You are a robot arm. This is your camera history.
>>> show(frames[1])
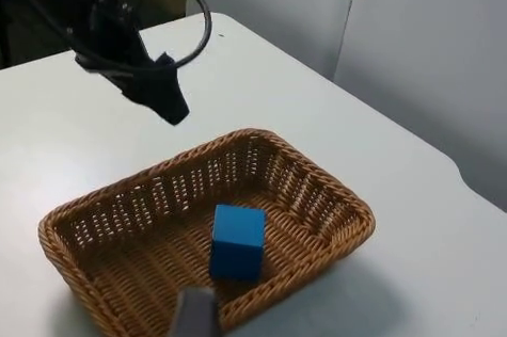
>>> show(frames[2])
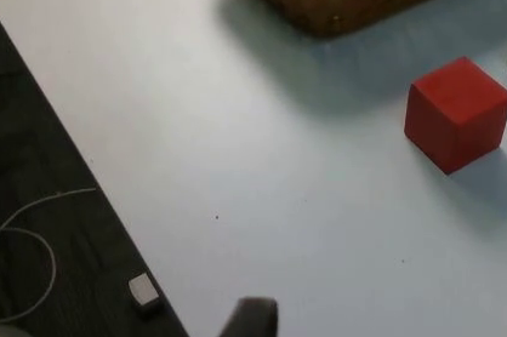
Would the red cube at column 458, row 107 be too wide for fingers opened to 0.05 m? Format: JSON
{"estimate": true}
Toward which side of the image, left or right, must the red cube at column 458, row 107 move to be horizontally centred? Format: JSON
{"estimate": "left"}
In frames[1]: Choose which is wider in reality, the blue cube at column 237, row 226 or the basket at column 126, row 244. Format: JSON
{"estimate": "basket"}
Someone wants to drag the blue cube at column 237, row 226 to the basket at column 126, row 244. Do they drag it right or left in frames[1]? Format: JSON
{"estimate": "left"}
